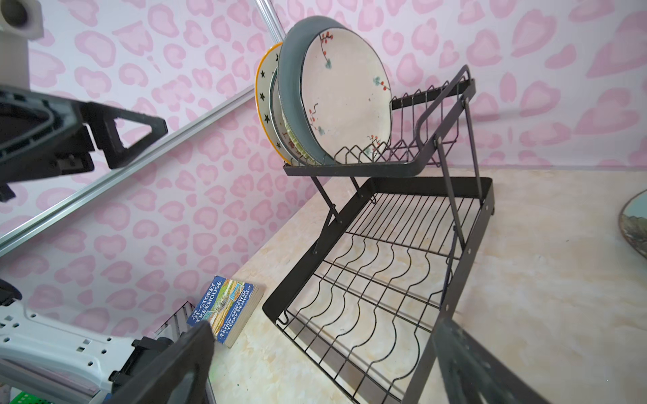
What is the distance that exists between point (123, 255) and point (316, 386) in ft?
2.002

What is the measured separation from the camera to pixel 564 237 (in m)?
0.347

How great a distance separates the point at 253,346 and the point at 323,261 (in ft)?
0.720

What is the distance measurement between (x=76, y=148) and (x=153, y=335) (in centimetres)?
66.3

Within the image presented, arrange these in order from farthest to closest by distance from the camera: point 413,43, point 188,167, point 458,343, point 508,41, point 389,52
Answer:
point 188,167
point 389,52
point 413,43
point 508,41
point 458,343

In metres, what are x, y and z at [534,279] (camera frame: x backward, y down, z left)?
(-0.325, 0.102, -0.306)

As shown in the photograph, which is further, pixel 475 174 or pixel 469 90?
pixel 475 174

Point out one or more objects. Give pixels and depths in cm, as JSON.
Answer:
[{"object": "blue paperback book", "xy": [224, 307], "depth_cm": 56.7}]

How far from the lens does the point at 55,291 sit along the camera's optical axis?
55.1 cm

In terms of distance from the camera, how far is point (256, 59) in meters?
0.754

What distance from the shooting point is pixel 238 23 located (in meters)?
0.709

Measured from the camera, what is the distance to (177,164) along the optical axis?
66.6 centimetres

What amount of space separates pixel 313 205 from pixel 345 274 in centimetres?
36.3

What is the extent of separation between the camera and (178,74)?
64.0 cm

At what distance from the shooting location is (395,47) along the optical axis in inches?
21.88

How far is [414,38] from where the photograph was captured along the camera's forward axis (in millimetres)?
515

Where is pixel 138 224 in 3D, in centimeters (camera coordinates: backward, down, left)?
(-63.0, 5.4, 51.1)

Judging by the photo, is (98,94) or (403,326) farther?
(98,94)
